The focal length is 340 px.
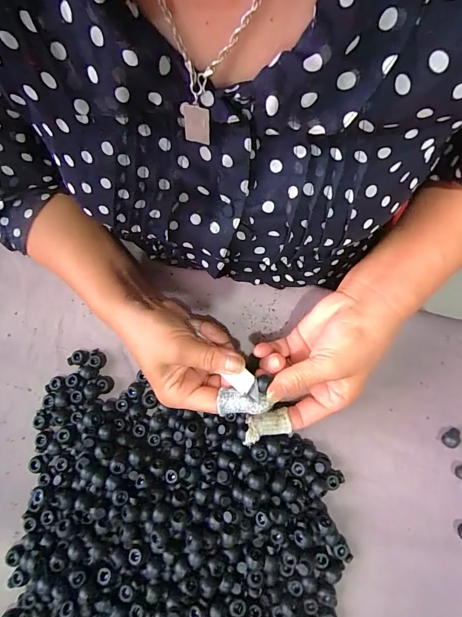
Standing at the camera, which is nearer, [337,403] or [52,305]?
[337,403]

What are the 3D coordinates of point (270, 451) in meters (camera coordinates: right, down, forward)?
(0.036, 0.129, 0.305)

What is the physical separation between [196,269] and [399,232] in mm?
198

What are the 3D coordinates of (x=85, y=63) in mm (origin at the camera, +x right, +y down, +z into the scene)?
(-77, -130, 179)

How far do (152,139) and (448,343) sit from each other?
13.41 inches

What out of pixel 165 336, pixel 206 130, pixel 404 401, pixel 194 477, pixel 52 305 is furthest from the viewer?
pixel 52 305

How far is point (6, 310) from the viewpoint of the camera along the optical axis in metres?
0.373

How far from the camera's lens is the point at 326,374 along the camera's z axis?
0.834 feet

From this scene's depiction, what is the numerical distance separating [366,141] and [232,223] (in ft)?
0.313

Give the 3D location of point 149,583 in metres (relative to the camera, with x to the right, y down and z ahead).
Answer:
(-0.069, 0.233, 0.286)

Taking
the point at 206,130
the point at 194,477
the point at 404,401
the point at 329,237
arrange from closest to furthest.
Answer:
the point at 206,130, the point at 329,237, the point at 194,477, the point at 404,401

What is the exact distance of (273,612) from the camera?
0.947ft

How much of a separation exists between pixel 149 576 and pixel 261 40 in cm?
39.0

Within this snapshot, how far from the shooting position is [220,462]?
1.009 ft

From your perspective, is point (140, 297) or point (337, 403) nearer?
point (337, 403)

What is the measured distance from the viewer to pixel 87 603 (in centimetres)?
28.1

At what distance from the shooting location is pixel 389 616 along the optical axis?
29.5cm

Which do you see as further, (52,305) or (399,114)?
(52,305)

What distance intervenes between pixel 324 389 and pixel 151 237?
188 millimetres

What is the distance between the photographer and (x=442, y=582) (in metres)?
0.303

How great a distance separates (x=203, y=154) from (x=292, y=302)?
19.0 cm

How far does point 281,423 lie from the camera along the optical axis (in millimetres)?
282

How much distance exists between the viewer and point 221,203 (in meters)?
0.233
